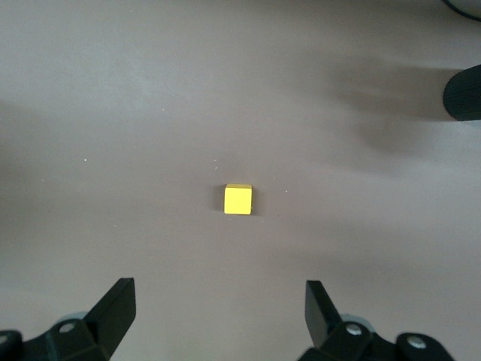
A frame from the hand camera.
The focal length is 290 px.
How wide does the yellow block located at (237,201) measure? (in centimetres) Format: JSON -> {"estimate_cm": 4.8}
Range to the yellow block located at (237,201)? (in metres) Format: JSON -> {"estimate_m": 0.538}
